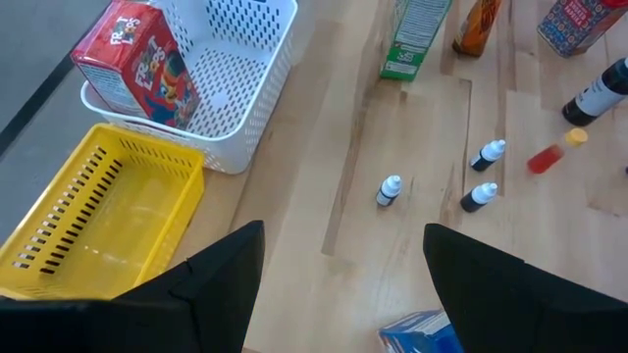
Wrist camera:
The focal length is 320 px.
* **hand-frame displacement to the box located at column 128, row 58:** left by 0.15 metres, up by 0.06 metres, forward by 0.16 metres
